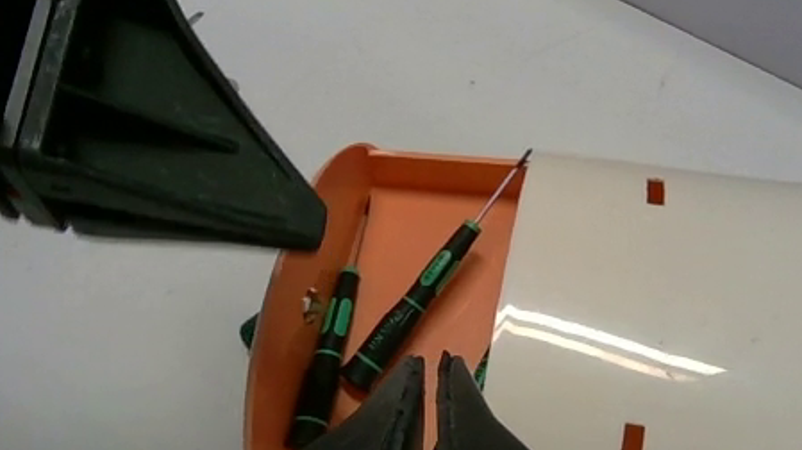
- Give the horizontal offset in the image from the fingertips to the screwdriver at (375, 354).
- left by 3.5 cm
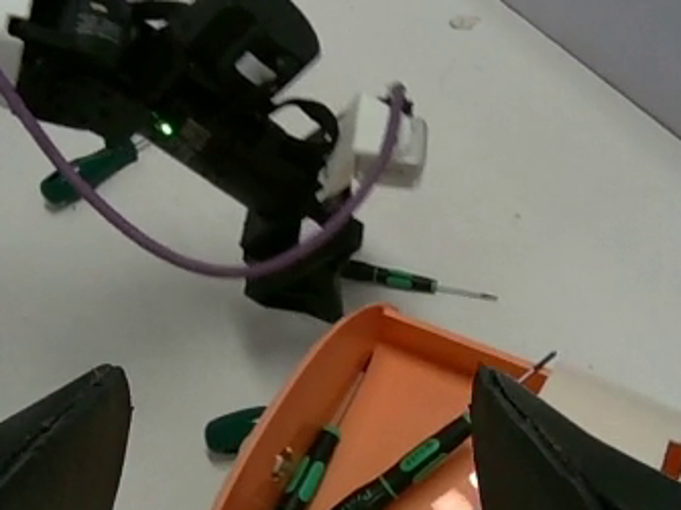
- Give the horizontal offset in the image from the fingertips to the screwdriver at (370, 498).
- right by 2.2 cm
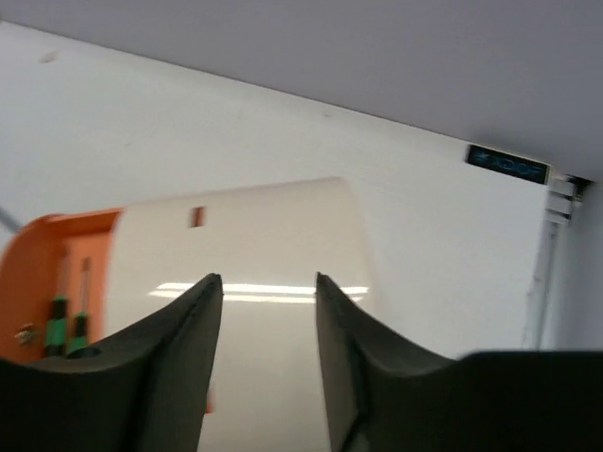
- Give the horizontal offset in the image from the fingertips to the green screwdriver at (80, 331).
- left by 15.2 cm
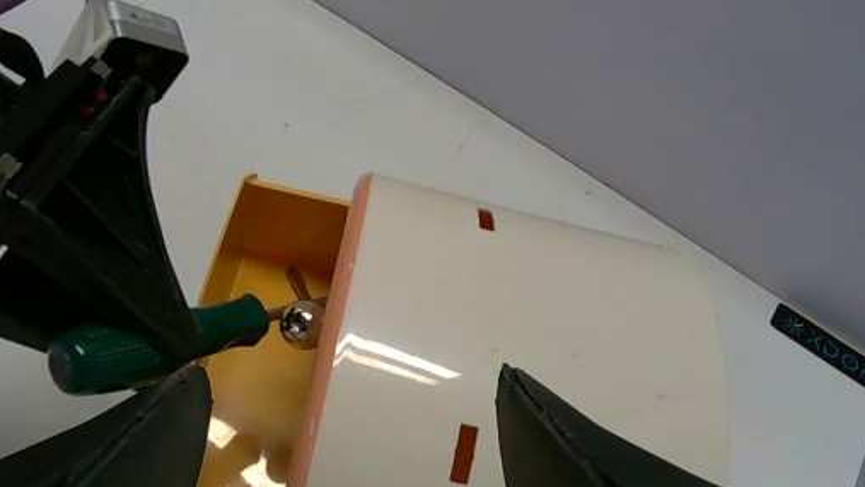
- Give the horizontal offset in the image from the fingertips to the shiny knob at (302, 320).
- left by 3.0 cm
